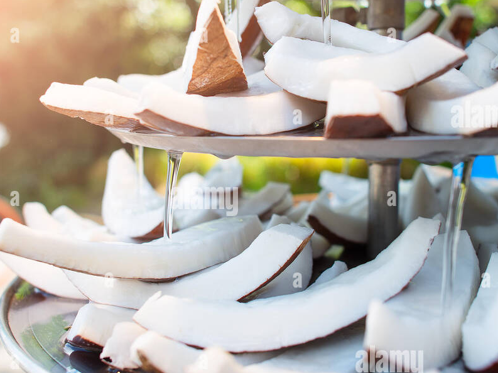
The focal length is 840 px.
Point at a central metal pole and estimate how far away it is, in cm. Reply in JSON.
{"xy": [389, 26], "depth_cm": 42.3}
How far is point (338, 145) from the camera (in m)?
0.284
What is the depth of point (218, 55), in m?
0.303
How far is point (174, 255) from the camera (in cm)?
33.4
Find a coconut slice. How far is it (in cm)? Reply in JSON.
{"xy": [293, 306], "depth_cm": 30.4}
